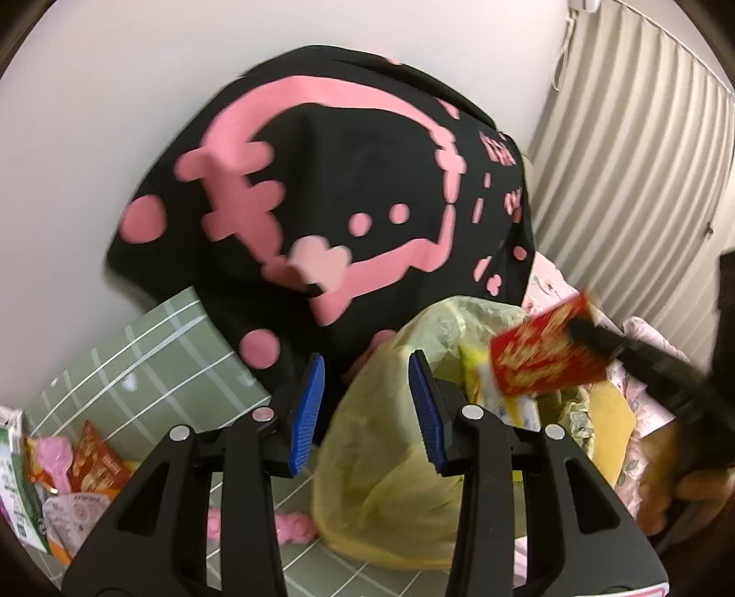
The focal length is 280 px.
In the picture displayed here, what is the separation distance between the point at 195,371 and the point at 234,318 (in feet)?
0.244

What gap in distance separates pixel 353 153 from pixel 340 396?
0.237 m

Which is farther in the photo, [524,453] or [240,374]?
[240,374]

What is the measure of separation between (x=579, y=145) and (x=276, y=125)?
1.897m

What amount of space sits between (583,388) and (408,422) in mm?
210

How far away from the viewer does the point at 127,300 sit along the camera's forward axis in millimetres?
206

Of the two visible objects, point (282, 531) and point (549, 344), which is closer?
point (549, 344)

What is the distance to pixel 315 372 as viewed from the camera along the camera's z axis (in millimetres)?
102

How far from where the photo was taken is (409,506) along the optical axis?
129 mm

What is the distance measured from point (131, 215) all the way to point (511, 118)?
3.770 feet

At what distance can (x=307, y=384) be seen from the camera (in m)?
0.092

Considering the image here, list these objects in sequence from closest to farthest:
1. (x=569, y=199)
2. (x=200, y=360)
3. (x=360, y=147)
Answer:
1. (x=200, y=360)
2. (x=360, y=147)
3. (x=569, y=199)

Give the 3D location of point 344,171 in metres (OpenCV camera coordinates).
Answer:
(-0.014, -0.096, 0.204)

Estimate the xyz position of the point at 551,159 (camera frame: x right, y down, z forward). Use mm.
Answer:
(1201, -868, 1347)

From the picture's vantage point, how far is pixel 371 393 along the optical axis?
0.185 metres

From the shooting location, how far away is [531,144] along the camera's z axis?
1.397m

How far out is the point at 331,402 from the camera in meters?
0.279

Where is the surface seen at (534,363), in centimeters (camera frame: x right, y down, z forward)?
(10.8, 4.2, 15.1)

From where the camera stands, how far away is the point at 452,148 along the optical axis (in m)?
0.299

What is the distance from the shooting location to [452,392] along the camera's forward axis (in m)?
0.087

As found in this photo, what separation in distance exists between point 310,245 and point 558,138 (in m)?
1.898

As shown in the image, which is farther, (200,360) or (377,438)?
(200,360)

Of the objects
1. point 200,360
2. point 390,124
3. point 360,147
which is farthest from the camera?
point 390,124
